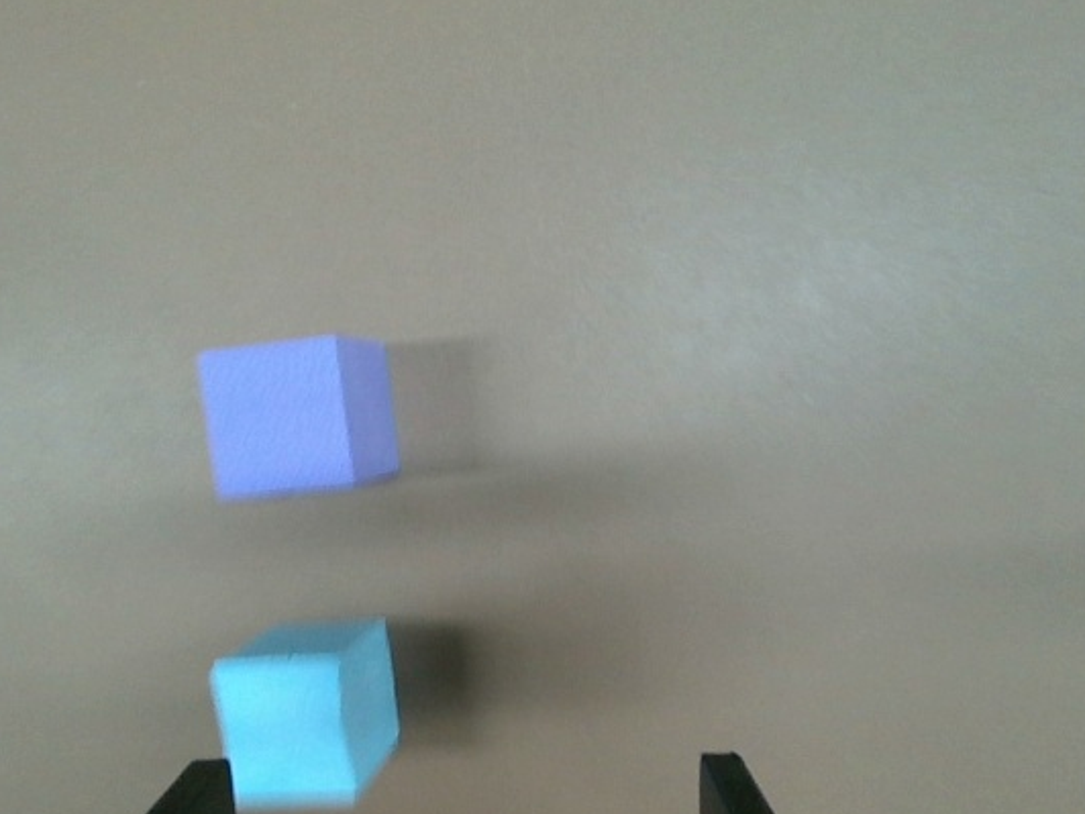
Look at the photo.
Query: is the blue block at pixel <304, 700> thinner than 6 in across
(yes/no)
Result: Yes
